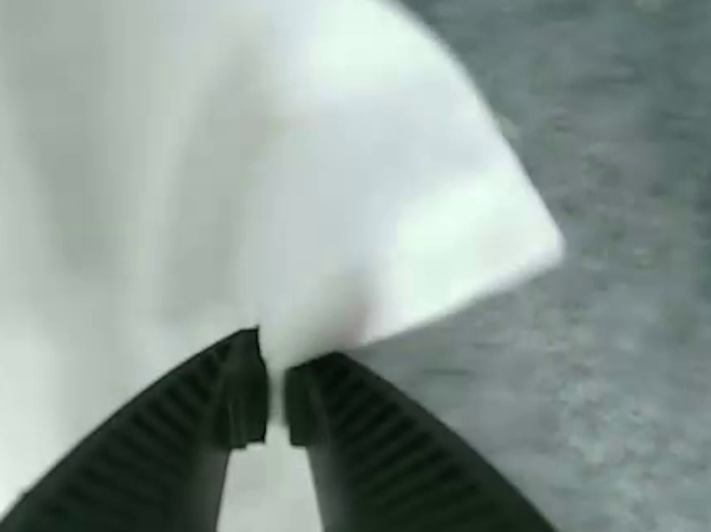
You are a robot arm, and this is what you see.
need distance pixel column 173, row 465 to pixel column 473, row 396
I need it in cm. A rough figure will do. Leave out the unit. 7
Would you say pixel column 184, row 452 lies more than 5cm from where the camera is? yes
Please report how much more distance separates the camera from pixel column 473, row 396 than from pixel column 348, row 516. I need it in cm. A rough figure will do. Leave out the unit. 5
